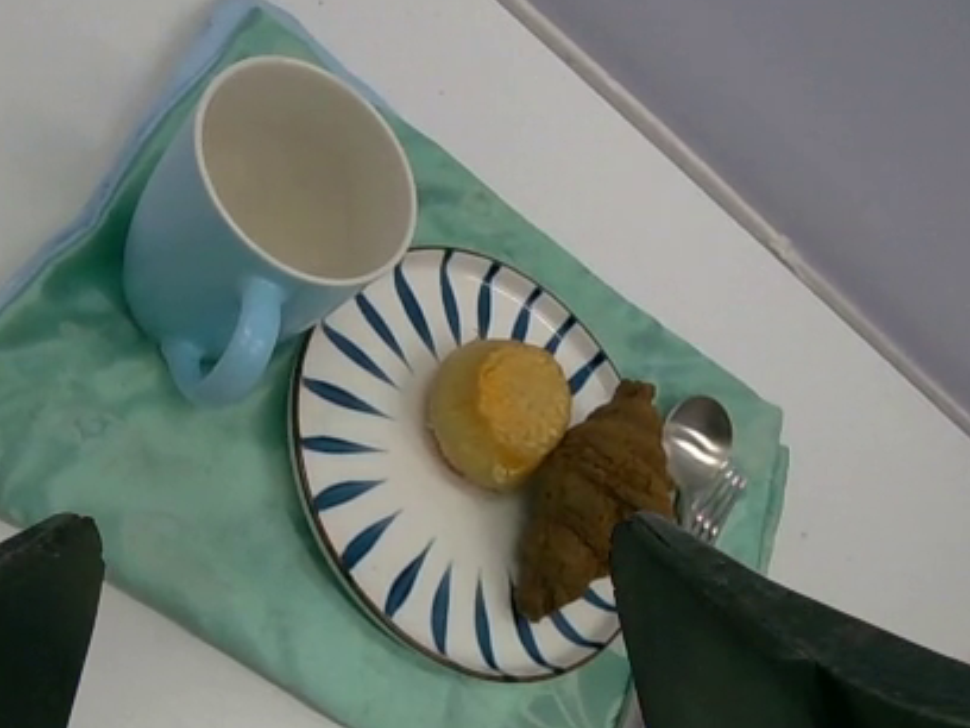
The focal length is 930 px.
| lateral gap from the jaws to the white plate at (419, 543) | 1.8 cm to the right |
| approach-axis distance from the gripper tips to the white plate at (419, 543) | 12.7 cm |
